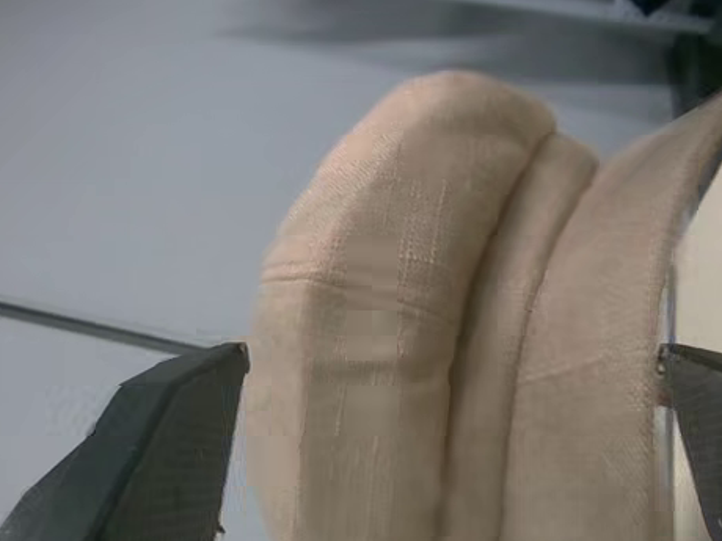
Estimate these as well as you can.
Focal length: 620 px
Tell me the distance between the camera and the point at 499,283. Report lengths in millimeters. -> It's roughly 158 mm from the lens.
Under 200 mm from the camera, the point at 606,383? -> Yep.
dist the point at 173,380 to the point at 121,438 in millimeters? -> Just about 11 mm.
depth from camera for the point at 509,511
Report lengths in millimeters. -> 142 mm.
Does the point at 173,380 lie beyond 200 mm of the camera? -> Nope.
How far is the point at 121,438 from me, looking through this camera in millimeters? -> I'd say 69 mm.
